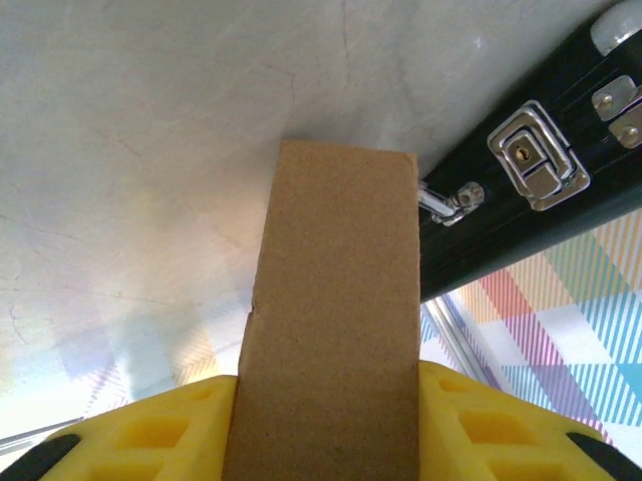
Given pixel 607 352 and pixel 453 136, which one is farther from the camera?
pixel 607 352

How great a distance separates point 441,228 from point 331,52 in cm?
15.2

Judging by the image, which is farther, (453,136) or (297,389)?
(453,136)

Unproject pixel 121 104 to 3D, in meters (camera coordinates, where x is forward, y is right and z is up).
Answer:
(0.077, -0.038, 0.027)

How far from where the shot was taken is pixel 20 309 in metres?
0.145

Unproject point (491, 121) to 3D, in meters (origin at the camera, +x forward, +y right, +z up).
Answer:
(0.180, 0.081, 0.055)

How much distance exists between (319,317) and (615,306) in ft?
1.741

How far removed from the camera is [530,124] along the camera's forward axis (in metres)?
0.151

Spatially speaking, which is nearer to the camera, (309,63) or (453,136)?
(309,63)

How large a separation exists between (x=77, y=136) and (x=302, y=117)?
5.7cm

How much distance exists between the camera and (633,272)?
0.434 metres

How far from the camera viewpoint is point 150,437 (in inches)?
2.79

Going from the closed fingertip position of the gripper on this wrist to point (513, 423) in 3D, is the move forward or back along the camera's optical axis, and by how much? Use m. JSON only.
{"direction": "back", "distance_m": 0.026}

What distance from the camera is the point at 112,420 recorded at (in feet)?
0.218

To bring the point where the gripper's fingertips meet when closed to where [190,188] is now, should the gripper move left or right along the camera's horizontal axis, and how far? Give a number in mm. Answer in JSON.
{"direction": "left", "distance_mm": 39}

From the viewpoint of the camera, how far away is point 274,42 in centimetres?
8.1

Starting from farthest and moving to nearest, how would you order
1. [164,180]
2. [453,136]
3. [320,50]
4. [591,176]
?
[453,136], [591,176], [164,180], [320,50]

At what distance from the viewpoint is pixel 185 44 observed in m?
0.071

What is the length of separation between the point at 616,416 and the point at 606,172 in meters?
0.576

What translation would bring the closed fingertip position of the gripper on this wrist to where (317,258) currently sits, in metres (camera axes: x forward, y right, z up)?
(0.003, 0.000, 0.031)

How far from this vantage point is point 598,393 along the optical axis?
0.555 meters

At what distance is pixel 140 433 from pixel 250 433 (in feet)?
0.069

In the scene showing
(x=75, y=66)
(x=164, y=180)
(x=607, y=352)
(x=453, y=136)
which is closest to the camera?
(x=75, y=66)

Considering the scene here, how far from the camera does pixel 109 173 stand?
9.6cm

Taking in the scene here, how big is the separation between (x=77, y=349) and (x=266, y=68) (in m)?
0.226

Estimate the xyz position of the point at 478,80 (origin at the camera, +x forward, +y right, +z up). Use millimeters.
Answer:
(143, 60, 59)

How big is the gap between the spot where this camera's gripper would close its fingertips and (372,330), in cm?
2.0
